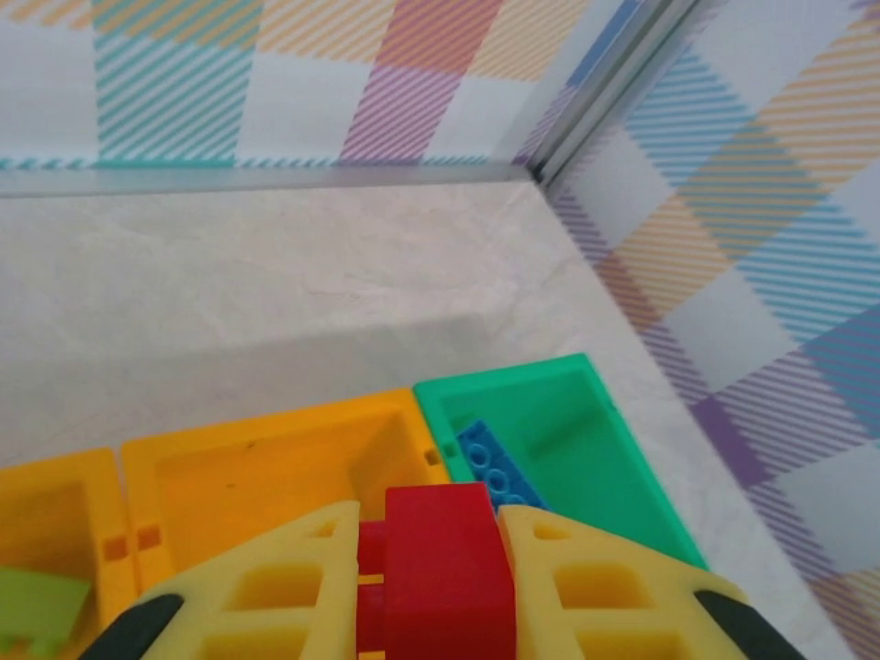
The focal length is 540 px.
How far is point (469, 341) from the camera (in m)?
0.391
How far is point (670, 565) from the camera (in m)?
0.066
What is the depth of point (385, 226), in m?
0.418
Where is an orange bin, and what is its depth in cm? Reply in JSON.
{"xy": [212, 487], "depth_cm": 23.3}
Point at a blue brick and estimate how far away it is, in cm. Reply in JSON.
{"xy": [490, 464], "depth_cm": 28.7}
